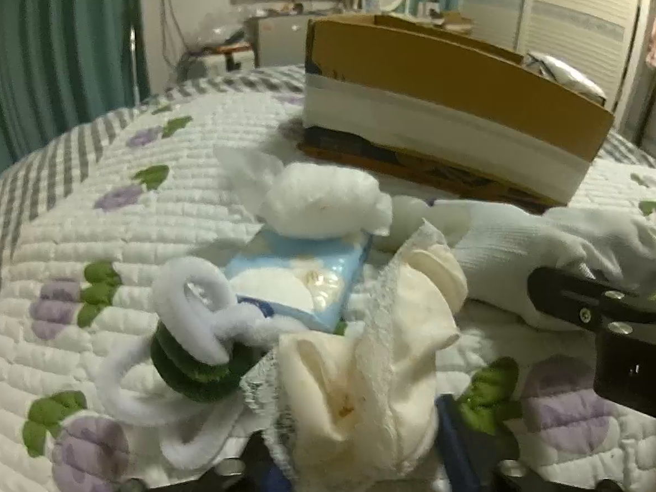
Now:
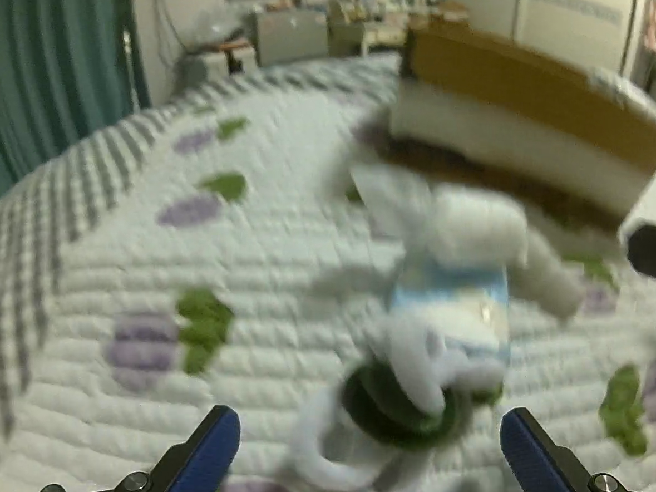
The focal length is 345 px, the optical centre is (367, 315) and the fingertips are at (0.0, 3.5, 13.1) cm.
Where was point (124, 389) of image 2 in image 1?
[37, 337]
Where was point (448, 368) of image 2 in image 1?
[228, 320]
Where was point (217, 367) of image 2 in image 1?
[99, 323]
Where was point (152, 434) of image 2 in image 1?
[47, 374]
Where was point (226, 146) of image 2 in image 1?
[165, 141]
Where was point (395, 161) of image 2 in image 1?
[306, 151]
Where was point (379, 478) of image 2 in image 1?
[182, 428]
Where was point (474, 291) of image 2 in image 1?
[309, 259]
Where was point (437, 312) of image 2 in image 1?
[256, 276]
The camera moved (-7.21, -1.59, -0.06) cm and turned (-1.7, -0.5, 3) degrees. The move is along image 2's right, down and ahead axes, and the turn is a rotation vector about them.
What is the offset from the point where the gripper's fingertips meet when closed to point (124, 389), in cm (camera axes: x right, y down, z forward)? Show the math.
In image 1: (37, 337)
Lens distortion: too large to triangulate
Estimated depth ≈ 12.9 cm
Right of the camera ≈ -11.4 cm
Down from the camera ≈ 3.5 cm
From the fingertips = (right, down, depth) − fingertips = (-11.4, 3.5, 12.9) − (0.0, 3.5, 13.1) = (-11.4, 0.0, -0.2) cm
If I closed now, would that point be between the fingertips? no
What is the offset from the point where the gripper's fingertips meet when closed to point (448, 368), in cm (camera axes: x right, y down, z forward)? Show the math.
In image 1: (228, 320)
Lens distortion: small
Corrected for the turn = (228, 320) rotated by (1.7, 0.5, -3) degrees = (232, 317)
Disparity in x = 232 − 448 = -216 px
Pixels from centre = 232 − 367 = -135 px
Depth = (focal length × move right − pixels from centre × move ahead) / disparity = (345 × (-7.21) − (-135) × (-0.06)) / (-216) = (-2487.45 − 8.1) / (-216) = -2495.55 / (-216) = 11.6 cm
Right of the camera = (x − centre x) × depth / focal length = (448 − 367) × 11.6 / 345 = 2.7 cm
Down from the camera = (y − centre y) × depth / focal length = (368 − 315) × 11.6 / 345 = 1.8 cm
From the fingertips = (right, down, depth) − fingertips = (2.7, 1.8, 11.6) − (0.0, 3.5, 13.1) = (2.7, -1.7, -1.5) cm
If I closed now, would that point be between the fingertips? no
